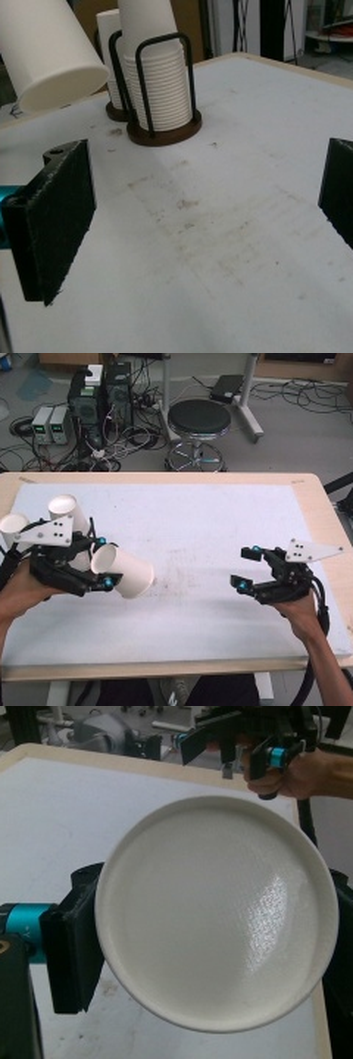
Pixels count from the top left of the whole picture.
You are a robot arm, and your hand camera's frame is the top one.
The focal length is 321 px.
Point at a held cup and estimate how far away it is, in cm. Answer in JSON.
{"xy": [43, 47], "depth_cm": 20.4}
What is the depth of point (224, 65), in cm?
65.4
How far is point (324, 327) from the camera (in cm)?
19.5
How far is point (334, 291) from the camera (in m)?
0.21
